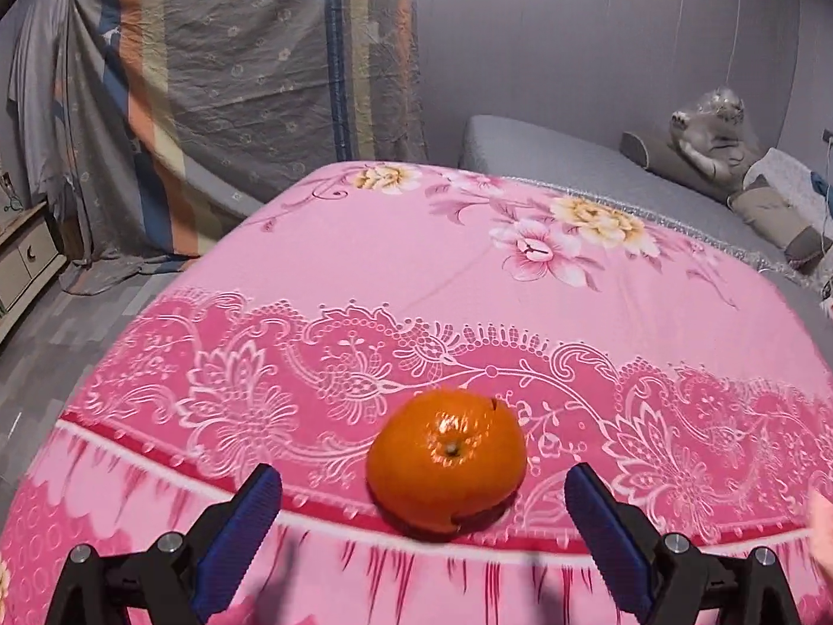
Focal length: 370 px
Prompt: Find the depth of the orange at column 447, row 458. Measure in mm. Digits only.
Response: 130

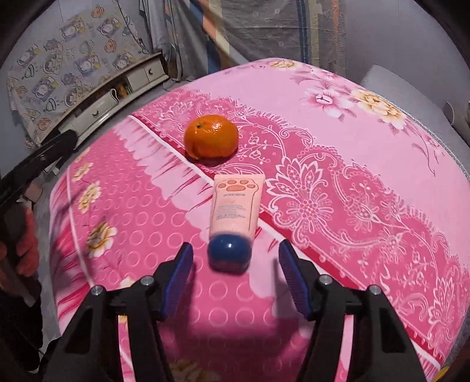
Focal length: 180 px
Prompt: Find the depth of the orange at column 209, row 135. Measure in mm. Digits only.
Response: 184

